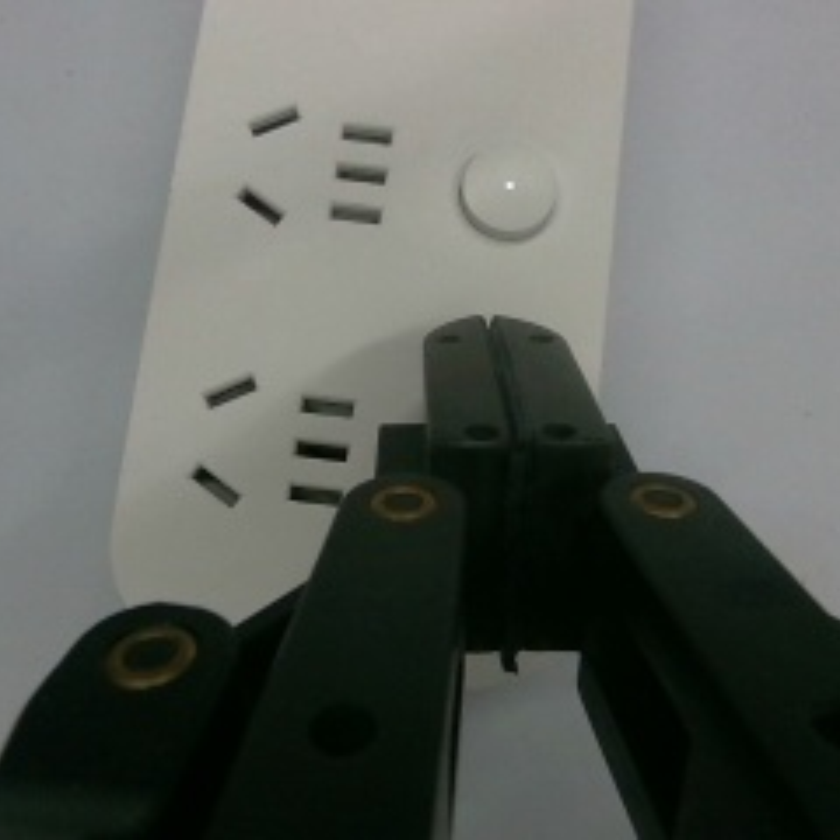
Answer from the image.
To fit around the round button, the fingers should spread 1.5 cm.
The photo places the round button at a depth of 11.6 cm.
